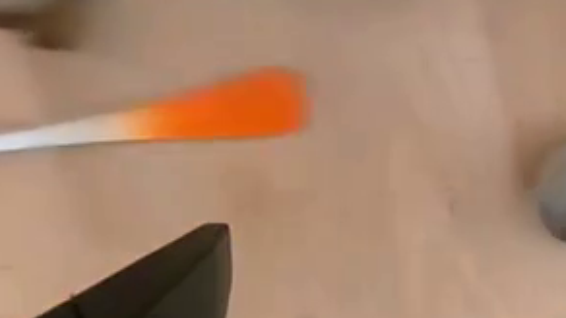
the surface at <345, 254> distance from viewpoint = 21.0 centimeters
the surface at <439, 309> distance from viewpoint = 20.9 centimeters
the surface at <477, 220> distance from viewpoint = 20.5 centimeters
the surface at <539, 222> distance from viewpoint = 20.3 centimeters
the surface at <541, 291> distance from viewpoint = 20.5 centimeters
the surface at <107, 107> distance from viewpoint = 21.3 centimeters
